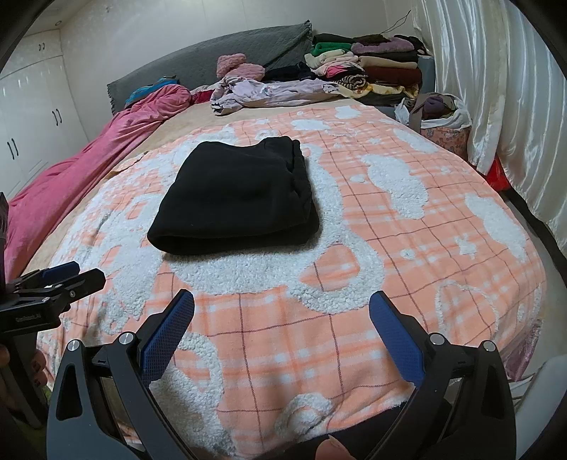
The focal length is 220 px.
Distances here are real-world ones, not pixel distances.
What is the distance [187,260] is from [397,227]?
0.838 ft

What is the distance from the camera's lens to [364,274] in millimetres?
195

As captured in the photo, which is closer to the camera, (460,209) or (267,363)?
(267,363)

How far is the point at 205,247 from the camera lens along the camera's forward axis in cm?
24.4

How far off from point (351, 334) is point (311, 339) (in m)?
0.03

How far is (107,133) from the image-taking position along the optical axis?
0.72 meters

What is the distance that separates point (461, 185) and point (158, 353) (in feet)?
1.43

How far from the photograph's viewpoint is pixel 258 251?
240mm

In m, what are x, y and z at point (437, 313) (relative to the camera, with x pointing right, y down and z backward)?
(0.139, 0.073, -0.147)

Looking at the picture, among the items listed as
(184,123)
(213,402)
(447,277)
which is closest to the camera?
(213,402)

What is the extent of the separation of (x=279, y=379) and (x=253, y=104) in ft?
3.16

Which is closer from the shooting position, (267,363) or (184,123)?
(267,363)

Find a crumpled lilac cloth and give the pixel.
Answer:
[269,92]

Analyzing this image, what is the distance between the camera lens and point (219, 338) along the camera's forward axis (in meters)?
0.17

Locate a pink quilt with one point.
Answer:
[89, 170]

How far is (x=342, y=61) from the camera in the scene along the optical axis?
121.9 centimetres

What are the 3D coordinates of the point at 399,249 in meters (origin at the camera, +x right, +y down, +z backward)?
(0.127, 0.019, -0.209)

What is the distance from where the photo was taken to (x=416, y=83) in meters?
1.18

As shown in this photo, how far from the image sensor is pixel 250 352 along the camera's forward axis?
164 millimetres
